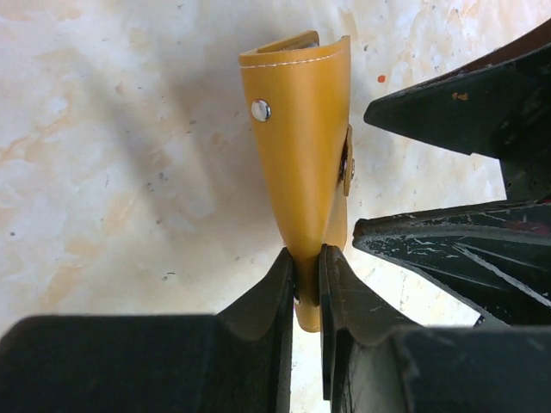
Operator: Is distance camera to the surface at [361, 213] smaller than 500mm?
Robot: yes
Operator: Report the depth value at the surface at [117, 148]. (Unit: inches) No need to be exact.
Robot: 6in
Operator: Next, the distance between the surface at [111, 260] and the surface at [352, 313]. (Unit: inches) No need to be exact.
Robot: 5in
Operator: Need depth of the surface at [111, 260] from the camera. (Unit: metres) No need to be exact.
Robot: 0.16m
